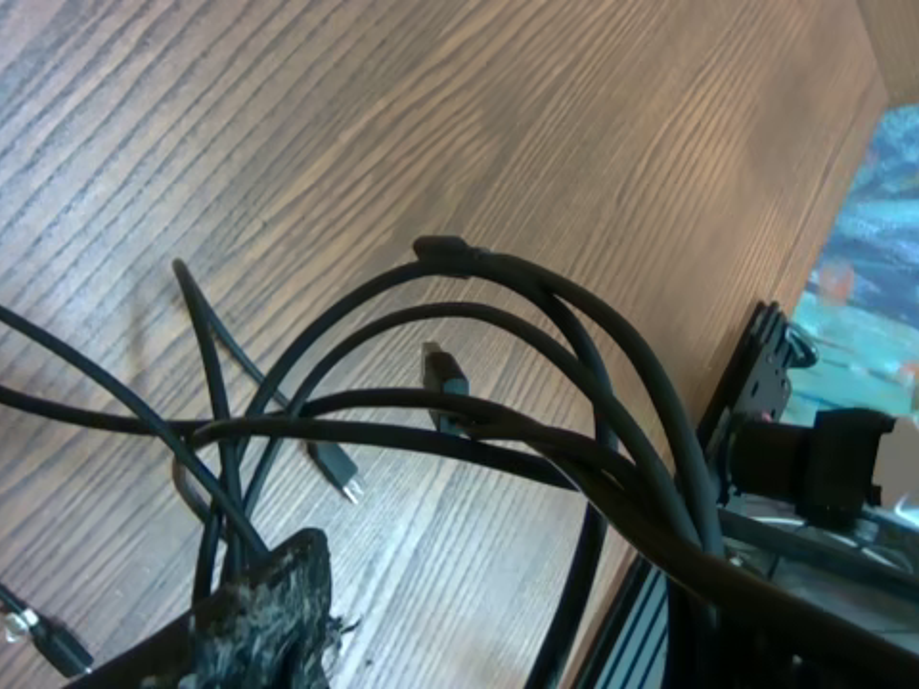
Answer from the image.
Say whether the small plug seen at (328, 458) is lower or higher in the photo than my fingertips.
Higher
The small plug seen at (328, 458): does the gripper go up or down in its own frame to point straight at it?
Down
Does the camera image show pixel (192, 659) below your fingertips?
Yes
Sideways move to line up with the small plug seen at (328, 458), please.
Left: 9.8 cm
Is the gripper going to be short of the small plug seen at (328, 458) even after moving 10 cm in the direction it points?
Yes
